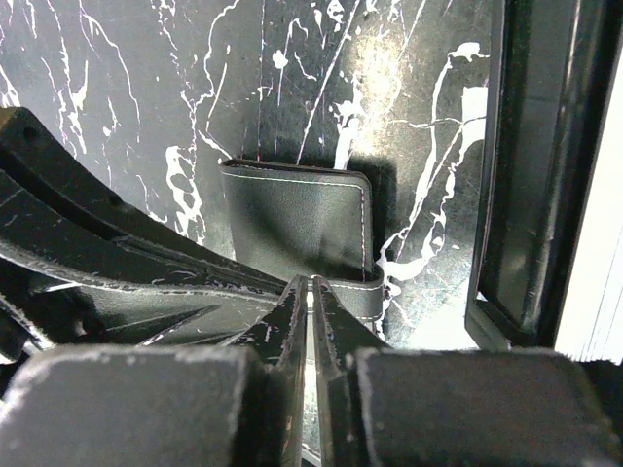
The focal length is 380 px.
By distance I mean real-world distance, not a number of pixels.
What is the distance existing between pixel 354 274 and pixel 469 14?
0.101 metres

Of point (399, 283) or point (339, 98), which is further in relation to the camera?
point (399, 283)

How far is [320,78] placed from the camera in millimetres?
148

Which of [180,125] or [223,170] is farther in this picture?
[180,125]

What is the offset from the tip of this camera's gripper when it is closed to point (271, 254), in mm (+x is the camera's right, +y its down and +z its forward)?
(-19, -11, 33)

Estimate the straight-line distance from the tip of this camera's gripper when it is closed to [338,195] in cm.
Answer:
3.8

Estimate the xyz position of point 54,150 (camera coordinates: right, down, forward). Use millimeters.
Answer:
(-83, -28, 120)

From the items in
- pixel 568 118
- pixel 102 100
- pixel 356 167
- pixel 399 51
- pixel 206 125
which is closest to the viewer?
pixel 568 118

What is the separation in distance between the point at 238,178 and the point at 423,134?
8.1 centimetres

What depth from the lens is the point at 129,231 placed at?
0.132 meters

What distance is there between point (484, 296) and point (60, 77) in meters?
0.261

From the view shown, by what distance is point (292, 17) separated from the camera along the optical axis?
142mm

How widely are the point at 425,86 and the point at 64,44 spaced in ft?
0.674

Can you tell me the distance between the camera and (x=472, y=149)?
132 millimetres

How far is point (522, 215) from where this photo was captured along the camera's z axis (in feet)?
0.314

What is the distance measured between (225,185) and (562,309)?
14.0 cm

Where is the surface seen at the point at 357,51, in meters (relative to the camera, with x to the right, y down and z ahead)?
(0.015, -0.067, 0.136)

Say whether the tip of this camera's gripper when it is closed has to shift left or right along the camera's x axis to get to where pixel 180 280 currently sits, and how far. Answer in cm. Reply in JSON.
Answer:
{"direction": "left", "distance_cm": 4.5}

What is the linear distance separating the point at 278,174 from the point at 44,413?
5.26 inches

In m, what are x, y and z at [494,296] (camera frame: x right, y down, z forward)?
(0.053, 0.017, 0.112)

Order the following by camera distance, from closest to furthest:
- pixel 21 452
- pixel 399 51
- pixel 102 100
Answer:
pixel 21 452 < pixel 399 51 < pixel 102 100

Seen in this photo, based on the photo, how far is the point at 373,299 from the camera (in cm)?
16.2

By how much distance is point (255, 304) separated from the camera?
151 millimetres

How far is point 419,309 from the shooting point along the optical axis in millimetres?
173

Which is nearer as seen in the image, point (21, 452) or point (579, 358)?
point (21, 452)

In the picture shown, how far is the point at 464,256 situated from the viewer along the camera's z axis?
5.93 inches

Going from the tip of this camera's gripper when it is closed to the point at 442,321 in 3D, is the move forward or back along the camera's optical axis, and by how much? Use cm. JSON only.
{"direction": "forward", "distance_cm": 2.1}
